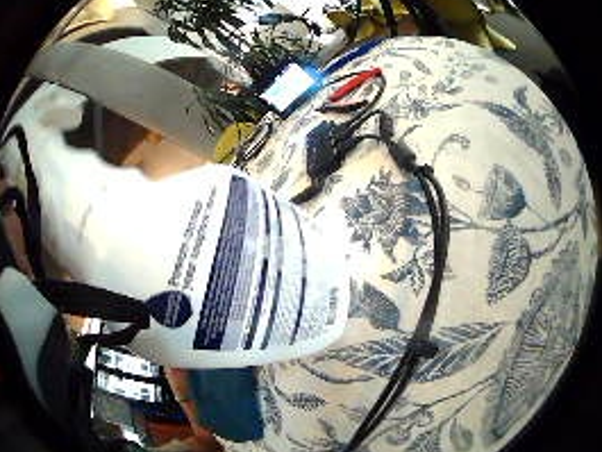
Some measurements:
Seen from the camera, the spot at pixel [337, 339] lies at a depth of 119 millimetres.
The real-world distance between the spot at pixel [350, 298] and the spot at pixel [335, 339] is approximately 35 millimetres.
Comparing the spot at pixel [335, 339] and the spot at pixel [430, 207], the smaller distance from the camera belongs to the spot at pixel [430, 207].
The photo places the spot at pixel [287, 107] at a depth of 374 millimetres.
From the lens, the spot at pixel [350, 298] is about 127 millimetres away.
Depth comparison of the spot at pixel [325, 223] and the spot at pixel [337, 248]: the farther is the spot at pixel [325, 223].
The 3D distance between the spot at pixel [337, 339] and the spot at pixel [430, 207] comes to 118 millimetres.
